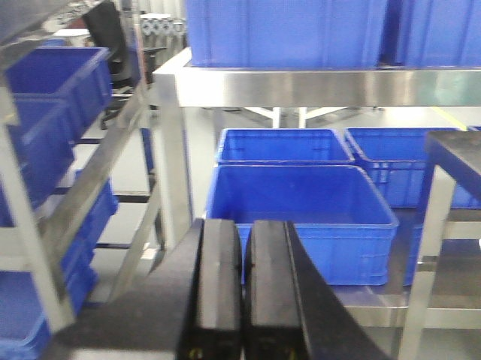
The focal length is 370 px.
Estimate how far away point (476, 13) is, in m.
0.608
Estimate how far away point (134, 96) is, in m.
1.198
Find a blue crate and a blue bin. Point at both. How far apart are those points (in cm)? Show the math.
Blue crate: at (297, 34), depth ≈ 62.2 cm
Blue bin: at (243, 146), depth ≈ 139.4 cm
Offset in the image plane ≈ 16.3 cm
Depth offset = 139.4 - 62.2 = 77.2 cm
Total distance = sqrt(offset in the image plane^2 + depth offset^2) = sqrt(16.3^2 + 77.2^2) = 78.9 cm
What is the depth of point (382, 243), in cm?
81.7
